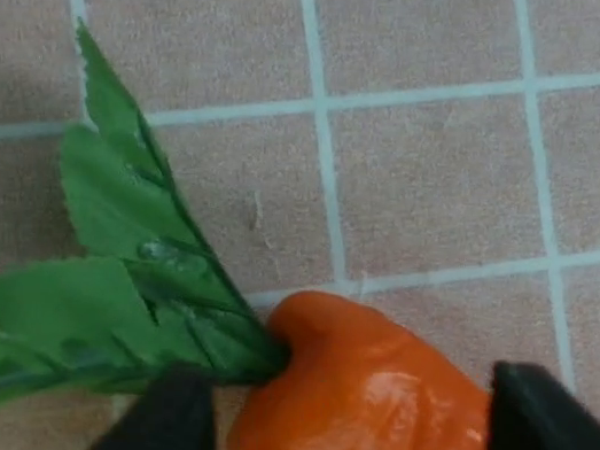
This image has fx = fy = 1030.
### which one is more distant the spot at (266,176) or the spot at (347,333)
The spot at (266,176).

### In this image, is the spot at (319,262) over 0.1m away from the camera? Reply YES or NO.
YES.

### What's the distance from my viewpoint to the spot at (551,333)?
Roughly 0.230m.

### Between the spot at (234,212) and the spot at (300,265), how far is it?
Roughly 0.018m.

### How much farther from the camera is the spot at (300,265) than the spot at (359,424)?
Roughly 0.038m.

### Using depth, how far is the spot at (347,333) from the spot at (266,176)?
Roughly 0.045m.

